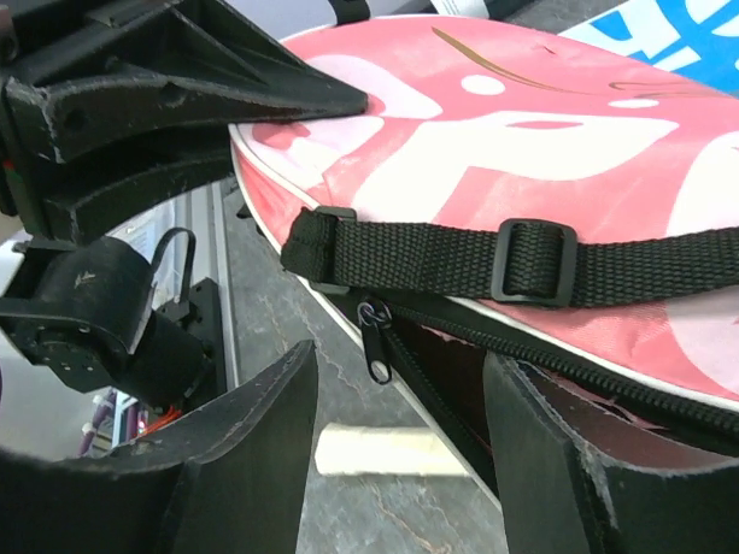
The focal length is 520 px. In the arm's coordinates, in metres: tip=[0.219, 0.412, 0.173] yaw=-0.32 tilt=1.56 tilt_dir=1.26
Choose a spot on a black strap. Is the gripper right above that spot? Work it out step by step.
Black strap: at (523, 264)
Going straight down, the gripper lands at: (401, 349)
Gap right in the image: about 0.041 m
Gap up in the image: about 0.004 m
Image right, in the arm's axes = (cos(yaw), sin(yaw)) = (cos(-0.32), sin(-0.32)) = (0.949, -0.315)
Image up, in the arm's axes = (-sin(yaw), cos(yaw)) = (0.315, 0.949)
Move = gap right * image right + gap up * image up = 0.041 * (0.949, -0.315) + 0.004 * (0.315, 0.949) = (0.040, -0.009) m
Target = tip + move = (0.219, 0.412) + (0.040, -0.009) = (0.259, 0.403) m
Distance to move = sqrt(0.040^2 + (-0.009)^2) = 0.041 m
Lined up (within 0.02 m)? 0.041 >= 0.02, so no
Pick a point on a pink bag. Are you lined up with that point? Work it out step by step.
Pink bag: at (520, 125)
Going straight down, the gripper lands at: (401, 349)
Gap right in the image: about 0.047 m
Gap up in the image: about 0.068 m
Image right, in the arm's axes = (cos(yaw), sin(yaw)) = (cos(-0.32), sin(-0.32)) = (0.949, -0.315)
Image up, in the arm's axes = (-sin(yaw), cos(yaw)) = (0.315, 0.949)
Move = gap right * image right + gap up * image up = 0.047 * (0.949, -0.315) + 0.068 * (0.315, 0.949) = (0.066, 0.050) m
Target = tip + move = (0.219, 0.412) + (0.066, 0.050) = (0.285, 0.462) m
Distance to move = sqrt(0.066^2 + 0.050^2) = 0.083 m
Lined up (within 0.02 m)? 0.083 >= 0.02, so no
